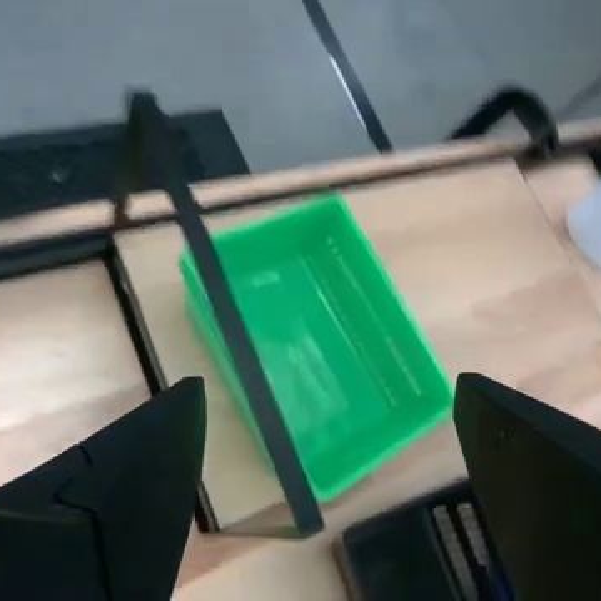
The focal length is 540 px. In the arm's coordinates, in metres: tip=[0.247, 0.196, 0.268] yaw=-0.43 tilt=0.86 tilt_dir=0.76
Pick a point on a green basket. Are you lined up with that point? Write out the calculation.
Green basket: at (363, 391)
Going straight down, the gripper lands at: (129, 506)
Gap right in the picture ≈ 0.136 m
Gap up in the picture ≈ 0.071 m
Picture right, in the arm's axes = (cos(yaw), sin(yaw)) = (cos(-0.43), sin(-0.43)) = (0.909, -0.417)
Picture up, in the arm's axes = (-sin(yaw), cos(yaw)) = (0.417, 0.909)
Move = gap right × picture right + gap up × picture up = 0.136 × (0.909, -0.417) + 0.071 × (0.417, 0.909) = (0.153, 0.008) m
Goal = tip + move = (0.247, 0.196) + (0.153, 0.008) = (0.400, 0.204) m
Distance to move = √(0.153² + 0.008²) = 0.153 m
Lined up (within 0.02 m)? 0.153 ≥ 0.02, so no
